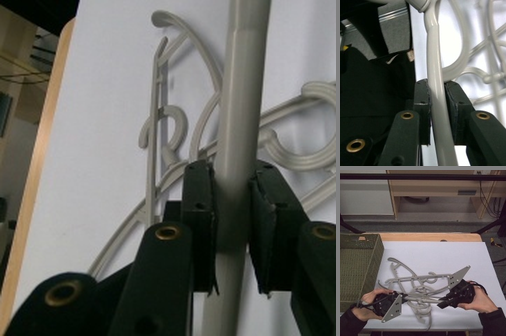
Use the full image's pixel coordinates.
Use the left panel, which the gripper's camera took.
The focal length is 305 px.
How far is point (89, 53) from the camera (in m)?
0.481
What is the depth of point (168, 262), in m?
0.063
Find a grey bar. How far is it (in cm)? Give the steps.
Location: (243, 84)
Endpoints: (214, 165), (253, 169)
Apparent size = sqrt((253 - 214)^2 + (169 - 165)^2) = 39 px
Actual size ≈ 1.2 cm
Distance from the camera = focal length * actual size / apparent size = 305 * 1.2 / 39 = 9.4 cm
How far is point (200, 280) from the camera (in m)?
0.081
